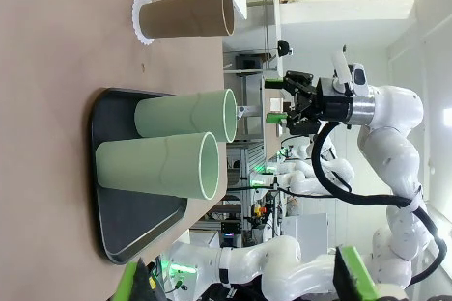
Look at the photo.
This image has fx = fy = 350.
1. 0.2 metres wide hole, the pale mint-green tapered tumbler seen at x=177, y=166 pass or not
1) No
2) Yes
2
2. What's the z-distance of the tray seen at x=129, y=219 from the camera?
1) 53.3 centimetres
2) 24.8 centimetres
1
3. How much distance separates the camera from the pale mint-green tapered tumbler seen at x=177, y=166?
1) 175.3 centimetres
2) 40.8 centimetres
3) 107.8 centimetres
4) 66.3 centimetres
2
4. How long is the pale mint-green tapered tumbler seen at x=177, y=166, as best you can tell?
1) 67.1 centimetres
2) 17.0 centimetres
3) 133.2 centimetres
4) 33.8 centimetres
2
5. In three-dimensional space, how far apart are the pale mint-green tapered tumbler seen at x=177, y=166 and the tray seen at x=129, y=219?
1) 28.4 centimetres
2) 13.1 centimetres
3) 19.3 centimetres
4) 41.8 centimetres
3
